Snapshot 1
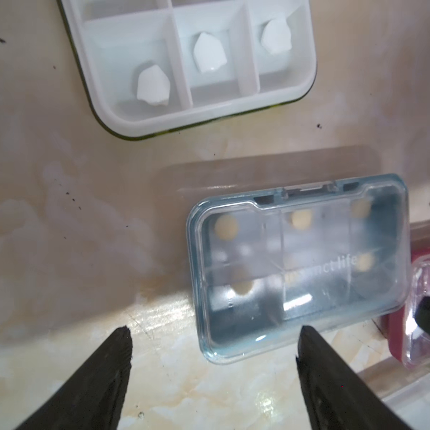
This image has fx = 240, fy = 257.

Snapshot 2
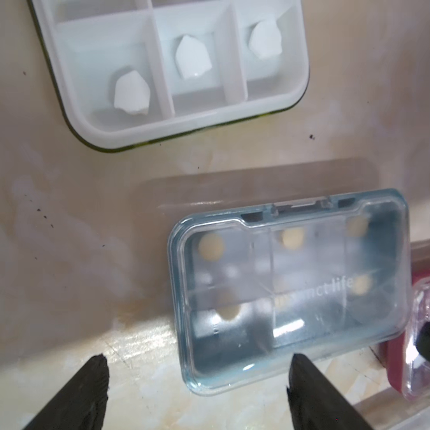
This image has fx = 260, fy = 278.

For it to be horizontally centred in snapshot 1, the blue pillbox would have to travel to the left.
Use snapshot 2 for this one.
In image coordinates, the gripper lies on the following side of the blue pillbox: left.
